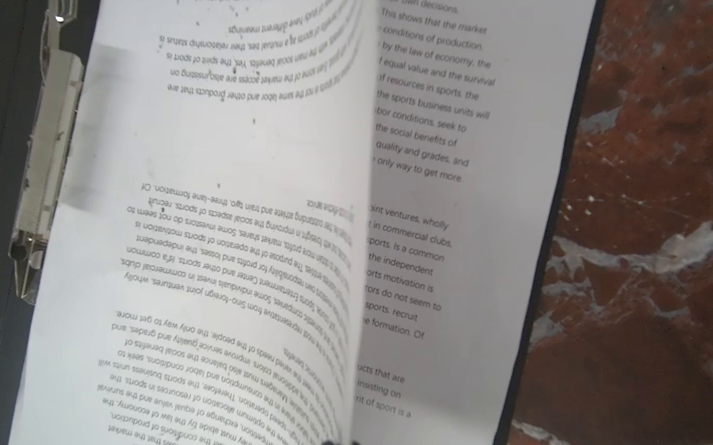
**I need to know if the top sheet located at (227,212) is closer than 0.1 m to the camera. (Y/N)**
N

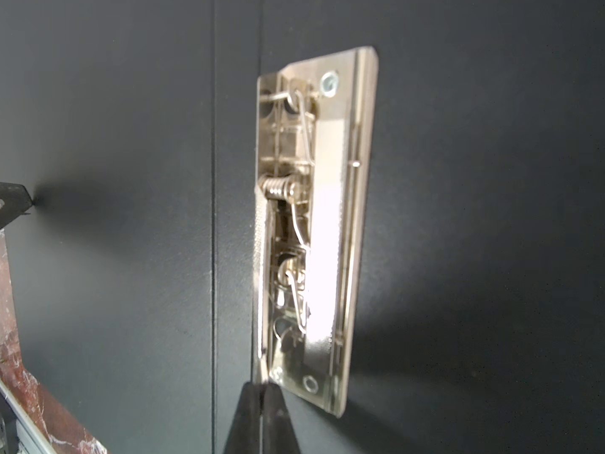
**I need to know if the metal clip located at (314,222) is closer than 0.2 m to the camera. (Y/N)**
Y

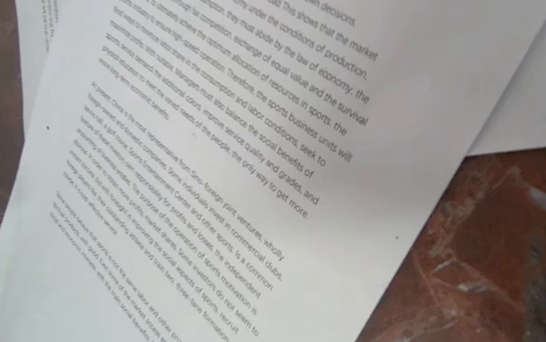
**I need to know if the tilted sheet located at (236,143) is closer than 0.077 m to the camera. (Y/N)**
N

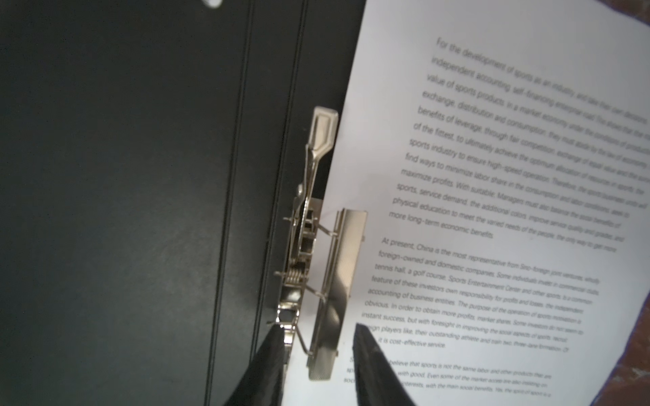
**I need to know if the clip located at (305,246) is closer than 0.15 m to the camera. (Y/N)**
Y

